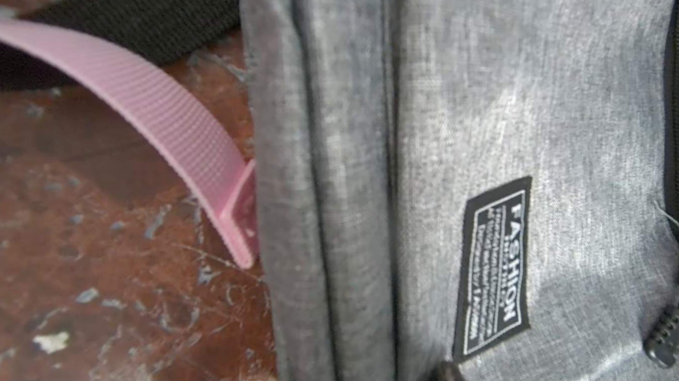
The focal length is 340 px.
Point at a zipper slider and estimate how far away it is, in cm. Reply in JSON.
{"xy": [668, 333], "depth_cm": 13.7}
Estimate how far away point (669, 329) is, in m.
0.137
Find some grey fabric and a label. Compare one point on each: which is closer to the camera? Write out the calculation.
Grey fabric: pixel (455, 24), depth ≈ 7.7 cm
Label: pixel (491, 310), depth ≈ 11.1 cm
Depths: 7.7 < 11.1
Closer: grey fabric
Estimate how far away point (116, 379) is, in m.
0.090
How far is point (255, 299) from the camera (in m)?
0.103
